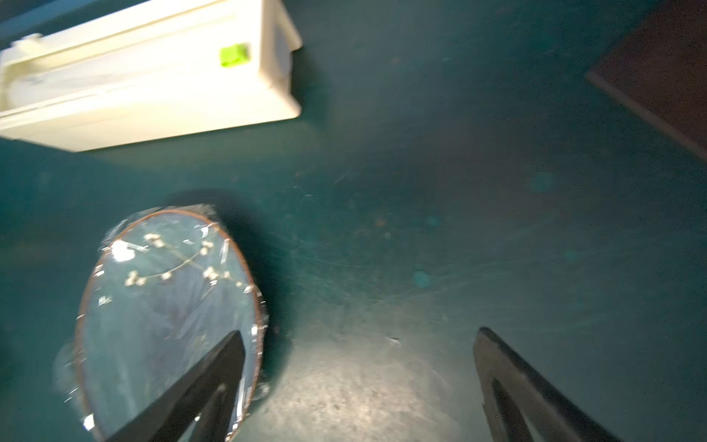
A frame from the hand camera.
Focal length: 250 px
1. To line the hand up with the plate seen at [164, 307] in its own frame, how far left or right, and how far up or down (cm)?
You'd move 19.8 cm left and 10.9 cm down.
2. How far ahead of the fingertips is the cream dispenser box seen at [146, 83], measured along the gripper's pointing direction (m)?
About 0.184 m along the axis.
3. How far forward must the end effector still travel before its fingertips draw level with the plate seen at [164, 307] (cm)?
Still 12.7 cm.
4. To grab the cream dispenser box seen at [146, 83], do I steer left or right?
Left, that's it.
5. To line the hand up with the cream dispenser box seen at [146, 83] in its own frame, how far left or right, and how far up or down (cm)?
Shift 18.8 cm left and 8.7 cm up.
